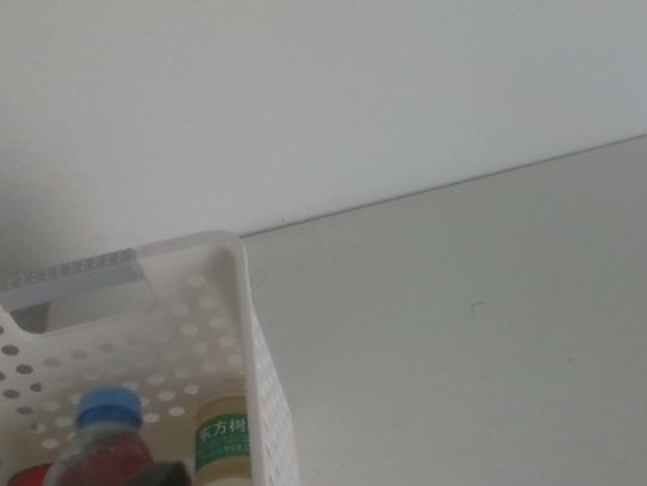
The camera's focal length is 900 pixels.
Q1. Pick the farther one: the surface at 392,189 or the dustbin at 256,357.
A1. surface at 392,189

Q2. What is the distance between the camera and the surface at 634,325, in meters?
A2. 0.545

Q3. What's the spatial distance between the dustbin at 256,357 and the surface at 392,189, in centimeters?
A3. 27.4

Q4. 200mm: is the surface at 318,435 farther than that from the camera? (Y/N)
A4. Y

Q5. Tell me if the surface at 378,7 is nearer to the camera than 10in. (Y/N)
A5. N

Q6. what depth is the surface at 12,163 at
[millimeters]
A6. 611

